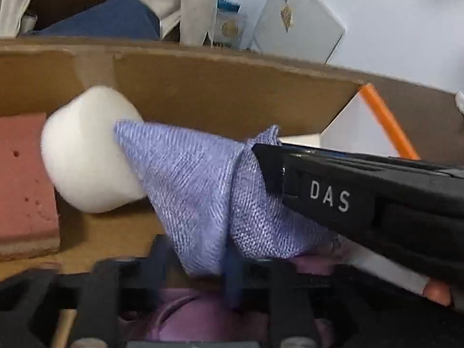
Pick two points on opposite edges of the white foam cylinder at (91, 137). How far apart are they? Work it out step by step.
True size ≈ 5.8 cm
Opposite edges: (89, 89), (95, 212)
Size in pixels = √((95 − 89)² + (212 − 89)²) = 123 px
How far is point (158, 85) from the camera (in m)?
0.193
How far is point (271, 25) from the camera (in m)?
1.175
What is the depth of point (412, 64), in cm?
66.1
